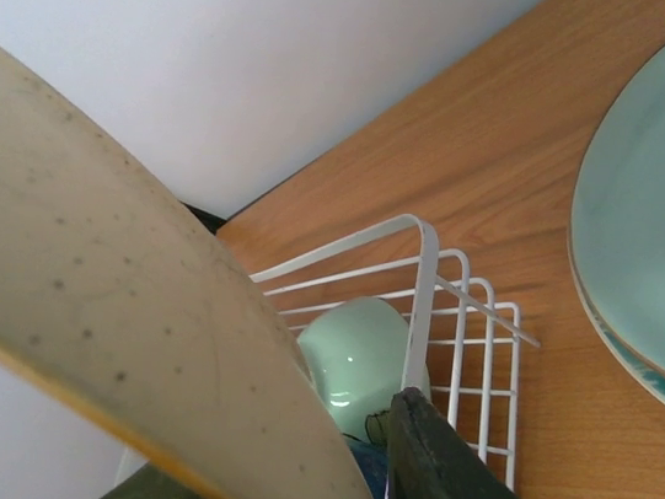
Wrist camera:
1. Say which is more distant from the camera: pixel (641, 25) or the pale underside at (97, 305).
Pixel (641, 25), it's more distant.
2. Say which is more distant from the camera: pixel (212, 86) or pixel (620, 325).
Pixel (212, 86), it's more distant.
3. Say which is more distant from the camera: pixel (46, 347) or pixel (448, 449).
Pixel (448, 449), it's more distant.
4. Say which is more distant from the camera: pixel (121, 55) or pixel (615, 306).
Pixel (121, 55), it's more distant.
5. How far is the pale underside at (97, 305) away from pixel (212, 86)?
The distance is about 569 mm.
